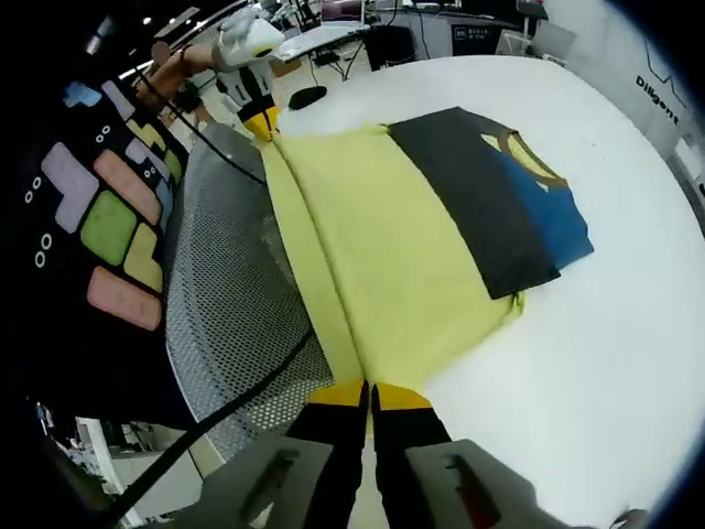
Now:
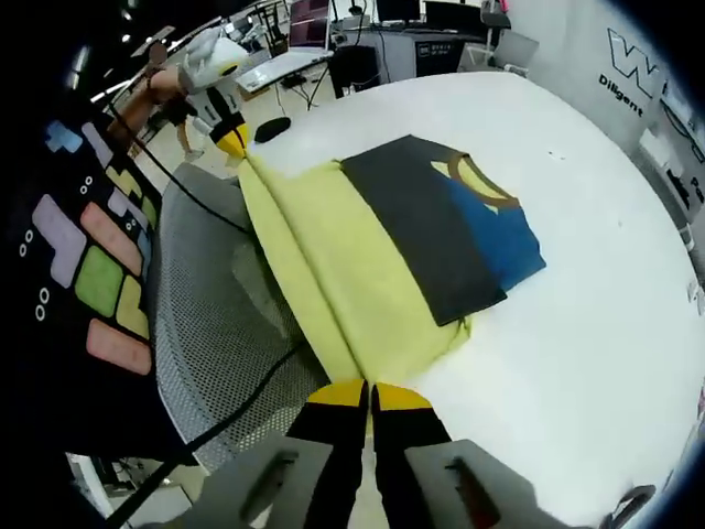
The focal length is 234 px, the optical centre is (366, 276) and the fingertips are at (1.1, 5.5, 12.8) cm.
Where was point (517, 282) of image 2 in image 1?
[567, 263]
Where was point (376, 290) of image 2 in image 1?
[419, 261]
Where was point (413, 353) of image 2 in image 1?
[462, 328]
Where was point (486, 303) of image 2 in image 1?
[540, 279]
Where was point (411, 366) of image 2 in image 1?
[459, 343]
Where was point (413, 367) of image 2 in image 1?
[464, 343]
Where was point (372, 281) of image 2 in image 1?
[418, 247]
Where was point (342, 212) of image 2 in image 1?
[386, 174]
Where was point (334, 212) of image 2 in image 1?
[378, 174]
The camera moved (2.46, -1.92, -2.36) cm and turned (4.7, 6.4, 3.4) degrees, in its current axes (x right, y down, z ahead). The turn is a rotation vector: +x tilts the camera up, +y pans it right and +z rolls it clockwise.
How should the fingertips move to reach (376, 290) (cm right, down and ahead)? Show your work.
In image 1: (419, 261)
Lens distortion: too large to triangulate
Depth by eye ≈ 26.1 cm
Right of the camera = (x − centre x) × depth / focal length = (376 − 366) × 26.1 / 234 = 1.1 cm
Down from the camera = (y − centre y) × depth / focal length = (290 − 276) × 26.1 / 234 = 1.6 cm
From the fingertips = (right, down, depth) − fingertips = (1.1, 1.6, 26.1) − (1.1, 5.5, 12.8) = (0.0, -3.9, 13.3) cm
Between the fingers? no
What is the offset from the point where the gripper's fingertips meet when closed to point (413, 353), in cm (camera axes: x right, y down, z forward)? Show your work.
In image 1: (462, 328)
Lens distortion: too large to triangulate
Depth by eye ≈ 23.4 cm
Right of the camera ≈ 5.0 cm
Down from the camera ≈ 8.2 cm
From the fingertips = (right, down, depth) − fingertips = (5.0, 8.2, 23.4) − (1.1, 5.5, 12.8) = (3.9, 2.7, 10.6) cm
Between the fingers? no
